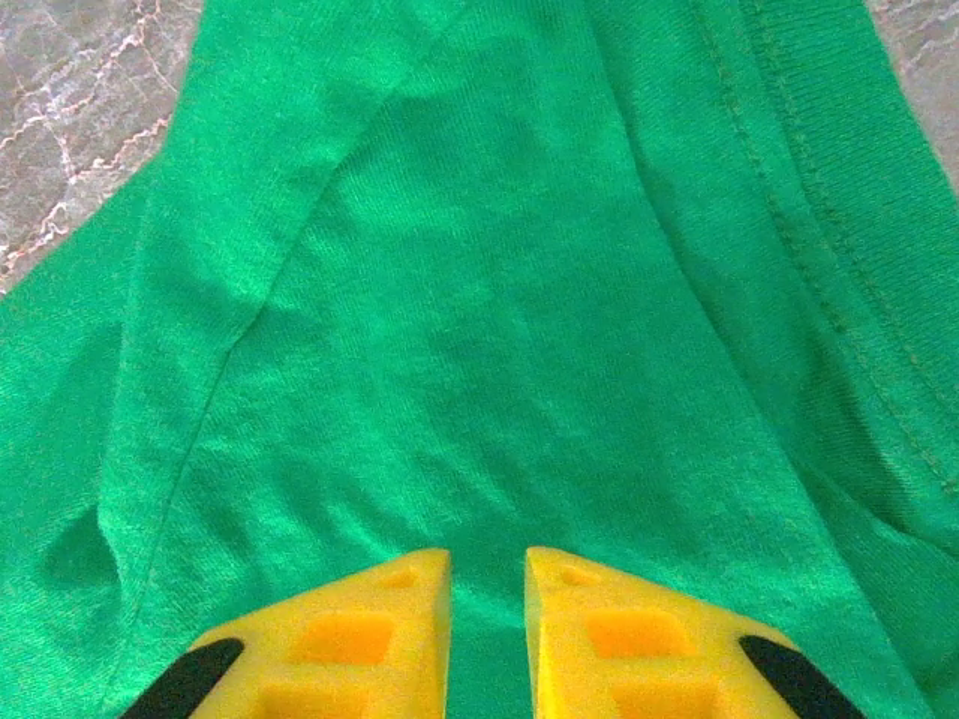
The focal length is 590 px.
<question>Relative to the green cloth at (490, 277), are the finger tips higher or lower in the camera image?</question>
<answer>Lower.</answer>
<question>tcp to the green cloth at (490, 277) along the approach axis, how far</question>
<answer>0.040 meters.</answer>
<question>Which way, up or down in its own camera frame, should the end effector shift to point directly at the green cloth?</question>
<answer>Up.</answer>
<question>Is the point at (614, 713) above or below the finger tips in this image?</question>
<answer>Below.</answer>
